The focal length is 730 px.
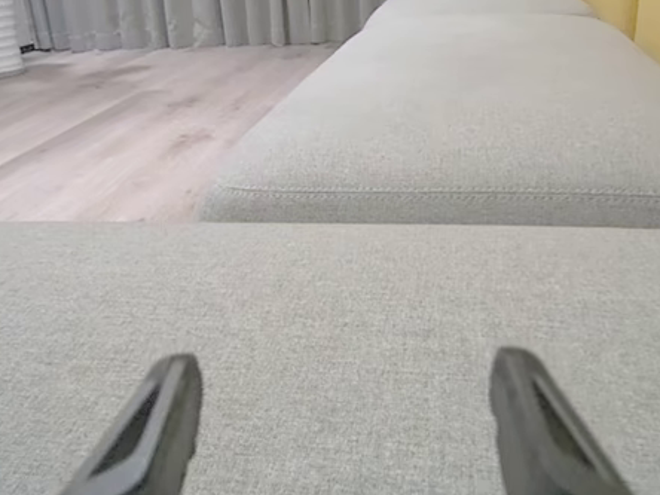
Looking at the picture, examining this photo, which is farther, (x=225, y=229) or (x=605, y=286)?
(x=225, y=229)

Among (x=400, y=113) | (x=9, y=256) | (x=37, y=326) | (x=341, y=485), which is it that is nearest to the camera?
(x=341, y=485)

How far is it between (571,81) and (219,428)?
749 millimetres

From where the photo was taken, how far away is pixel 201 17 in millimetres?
3865

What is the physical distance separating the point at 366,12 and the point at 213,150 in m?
1.903

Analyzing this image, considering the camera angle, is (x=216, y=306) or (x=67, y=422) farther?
(x=216, y=306)

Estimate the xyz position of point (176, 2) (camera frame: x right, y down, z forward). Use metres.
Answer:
(-0.784, -1.243, 3.861)

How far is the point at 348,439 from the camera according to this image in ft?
0.853

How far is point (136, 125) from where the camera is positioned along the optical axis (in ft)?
7.927

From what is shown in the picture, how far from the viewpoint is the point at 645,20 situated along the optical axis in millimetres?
1439

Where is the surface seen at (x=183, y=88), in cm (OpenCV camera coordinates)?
(-57.0, -61.5, 292.6)

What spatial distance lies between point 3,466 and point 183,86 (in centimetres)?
279.4

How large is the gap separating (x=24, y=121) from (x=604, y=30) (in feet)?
6.458

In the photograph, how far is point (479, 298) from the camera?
35.5 centimetres

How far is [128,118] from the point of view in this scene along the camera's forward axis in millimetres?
2499

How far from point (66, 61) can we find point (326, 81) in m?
3.040

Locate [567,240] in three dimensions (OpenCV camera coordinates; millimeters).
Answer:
(143, -4, 442)

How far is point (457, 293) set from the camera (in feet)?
1.182

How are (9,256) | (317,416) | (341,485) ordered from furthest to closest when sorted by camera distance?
(9,256) → (317,416) → (341,485)

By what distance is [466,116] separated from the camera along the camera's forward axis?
0.771 metres

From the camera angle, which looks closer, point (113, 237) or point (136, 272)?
point (136, 272)

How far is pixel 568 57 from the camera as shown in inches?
40.87
